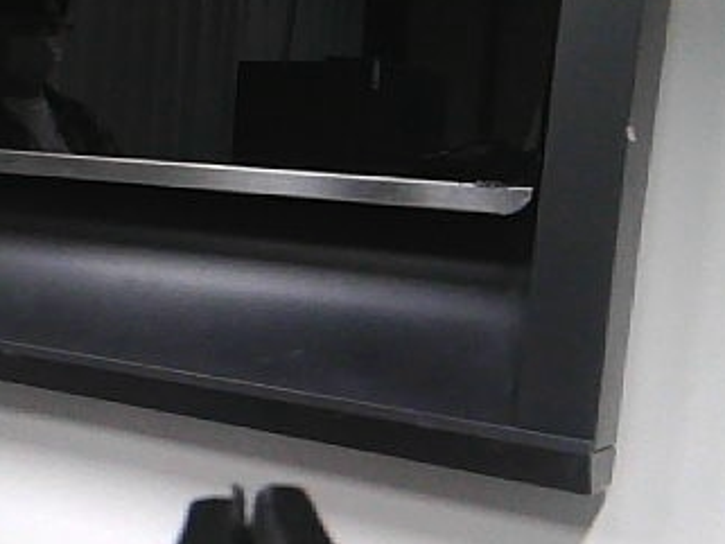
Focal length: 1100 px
> What's the z-distance of the point at (68, 136) from the camera in centimetres? A rough figure will do. Number only.
64
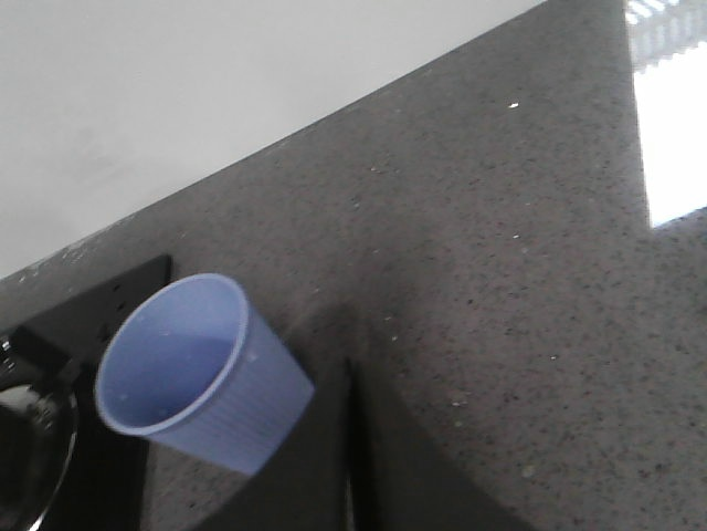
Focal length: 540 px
> What's the z-distance of the point at (107, 386) from the camera in centimetres? A rough figure will do. Number only.
26
